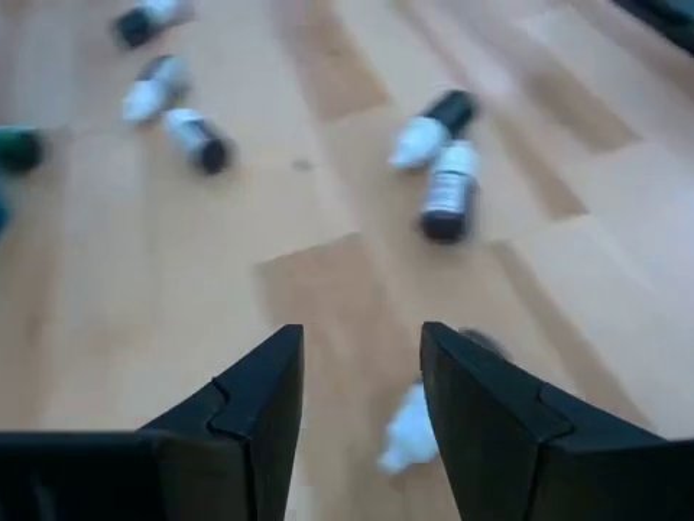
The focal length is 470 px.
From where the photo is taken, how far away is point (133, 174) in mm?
236

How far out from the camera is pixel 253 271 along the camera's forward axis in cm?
19.1

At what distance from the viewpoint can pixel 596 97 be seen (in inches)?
8.96

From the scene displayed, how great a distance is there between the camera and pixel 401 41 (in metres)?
0.276

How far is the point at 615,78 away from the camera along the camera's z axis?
234 mm

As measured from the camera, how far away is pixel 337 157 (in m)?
0.225

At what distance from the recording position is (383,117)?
23.7cm

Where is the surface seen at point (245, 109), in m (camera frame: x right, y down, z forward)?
(-0.056, -0.083, 0.256)

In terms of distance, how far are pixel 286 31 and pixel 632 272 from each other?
0.795 ft

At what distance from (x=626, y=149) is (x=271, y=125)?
0.545ft

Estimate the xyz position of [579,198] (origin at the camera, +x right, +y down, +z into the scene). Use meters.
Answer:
(0.093, -0.025, 0.193)

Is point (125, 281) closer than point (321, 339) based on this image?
No

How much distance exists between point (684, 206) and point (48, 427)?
251mm

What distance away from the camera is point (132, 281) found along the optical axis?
0.640 ft

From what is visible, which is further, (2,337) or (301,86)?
(301,86)

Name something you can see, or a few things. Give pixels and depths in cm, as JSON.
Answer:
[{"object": "bottle", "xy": [414, 429], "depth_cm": 13.3}]

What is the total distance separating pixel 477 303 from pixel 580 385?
41 mm
